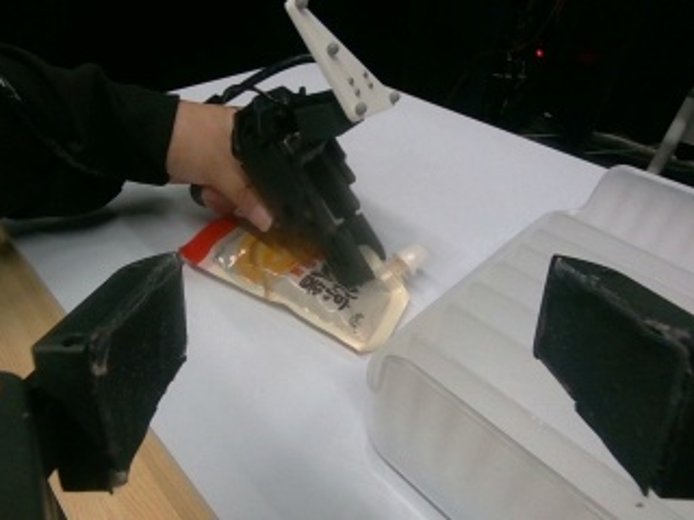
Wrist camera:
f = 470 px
**Which of these two is further from the camera: the pouch near (289,284), pixel (617,83)? Reply in plain English.**
Pixel (617,83) is more distant.

**distance from camera to pixel (20,111)? Reply in plain English.**
Around 10.9 in.

**From where the camera is, is pixel (382,202) the more distant one compared to pixel (497,118)? (yes/no)**
No

**How far is pixel (356,146) from where the picture was taken? Reply in plain English.**
20.3 in, roughly.

**What is the distance between the camera and pixel (168,484)? Reply in plain English.**
Pixel (168,484) sits about 9.4 in away.

**How far back from the lens is pixel (669,280)? Reply in plain English.**
Approximately 11.2 in.

**Calculate the distance from the pouch near (289,284) to pixel (617,83). Reply in plain English.**
67.0 in

**Kindly provide the distance between pixel (497,118) and pixel (382,202). Reply in plain English.**
Somewhere around 66.9 in.

